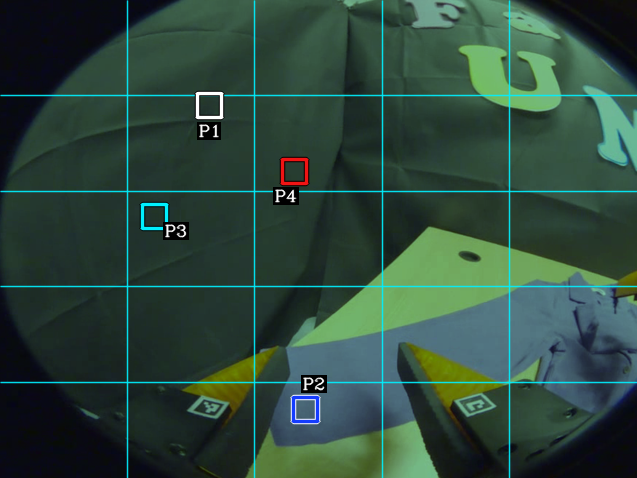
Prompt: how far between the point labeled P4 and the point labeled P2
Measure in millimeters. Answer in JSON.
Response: {"value_mm": 805}

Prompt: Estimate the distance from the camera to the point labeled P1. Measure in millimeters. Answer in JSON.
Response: {"value_mm": 501}

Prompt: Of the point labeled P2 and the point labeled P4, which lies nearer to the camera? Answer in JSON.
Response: {"value": "point labeled P2"}

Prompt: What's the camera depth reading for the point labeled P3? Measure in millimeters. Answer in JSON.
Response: {"value_mm": 480}

